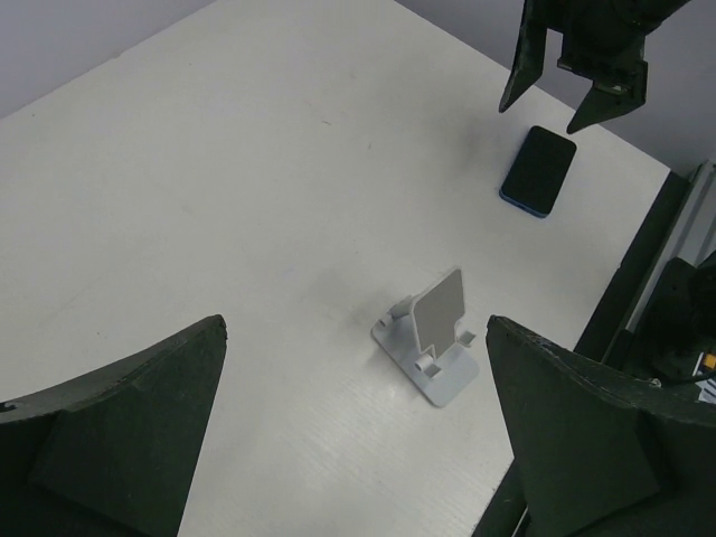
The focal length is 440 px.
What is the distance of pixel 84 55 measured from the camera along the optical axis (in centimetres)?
56.1

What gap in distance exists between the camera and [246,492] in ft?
1.269

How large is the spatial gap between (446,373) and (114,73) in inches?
22.50

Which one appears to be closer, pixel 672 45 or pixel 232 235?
pixel 232 235

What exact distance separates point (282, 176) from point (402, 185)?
0.150m

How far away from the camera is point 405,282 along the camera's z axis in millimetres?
498

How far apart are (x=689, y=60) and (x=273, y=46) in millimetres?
573

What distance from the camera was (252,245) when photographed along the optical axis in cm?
49.4

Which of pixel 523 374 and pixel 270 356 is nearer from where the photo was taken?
pixel 523 374

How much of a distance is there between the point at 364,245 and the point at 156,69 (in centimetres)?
38.1

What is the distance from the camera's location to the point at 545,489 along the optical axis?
0.337ft

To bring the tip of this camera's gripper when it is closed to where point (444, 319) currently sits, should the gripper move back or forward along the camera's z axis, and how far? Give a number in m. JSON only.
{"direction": "forward", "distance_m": 0.249}

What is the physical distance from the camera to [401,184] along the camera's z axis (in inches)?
21.98

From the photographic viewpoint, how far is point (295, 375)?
0.437 m

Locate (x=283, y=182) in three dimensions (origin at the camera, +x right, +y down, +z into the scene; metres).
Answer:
(-0.094, -0.113, 0.536)

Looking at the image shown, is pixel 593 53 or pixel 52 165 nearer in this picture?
pixel 593 53

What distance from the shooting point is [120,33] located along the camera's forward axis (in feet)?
1.908

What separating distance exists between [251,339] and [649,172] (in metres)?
0.593

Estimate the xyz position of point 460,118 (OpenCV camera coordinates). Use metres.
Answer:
(0.142, -0.224, 0.623)

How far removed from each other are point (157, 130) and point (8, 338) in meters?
0.287

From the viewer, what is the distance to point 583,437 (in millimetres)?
85

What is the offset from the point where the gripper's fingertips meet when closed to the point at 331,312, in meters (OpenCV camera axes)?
(-0.030, 0.022, 0.321)

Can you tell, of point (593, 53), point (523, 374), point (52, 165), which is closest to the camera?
point (523, 374)

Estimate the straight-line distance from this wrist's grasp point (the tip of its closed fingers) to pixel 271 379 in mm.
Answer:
308

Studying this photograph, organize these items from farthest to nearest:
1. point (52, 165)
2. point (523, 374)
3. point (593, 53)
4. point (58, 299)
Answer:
point (52, 165) → point (58, 299) → point (593, 53) → point (523, 374)

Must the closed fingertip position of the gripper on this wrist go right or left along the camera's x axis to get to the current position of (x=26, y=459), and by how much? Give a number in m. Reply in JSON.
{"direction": "left", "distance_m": 0.046}

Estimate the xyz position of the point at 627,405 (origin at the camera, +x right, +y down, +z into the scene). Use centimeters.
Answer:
(4.5, 2.2, 7.4)
